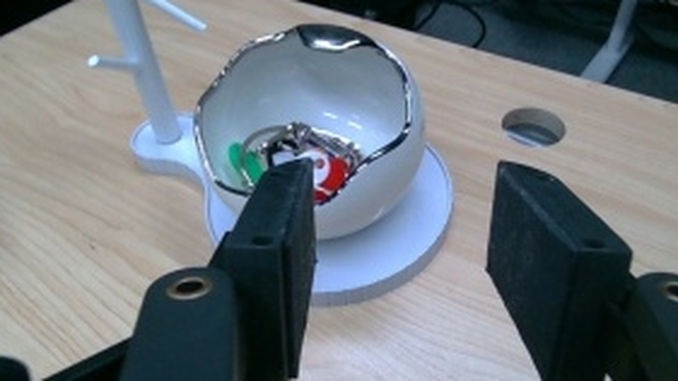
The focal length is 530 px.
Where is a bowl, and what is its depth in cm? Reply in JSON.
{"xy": [310, 95], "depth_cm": 36.3}
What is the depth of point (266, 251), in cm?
7.3
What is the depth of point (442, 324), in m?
0.30
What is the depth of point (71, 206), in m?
0.38
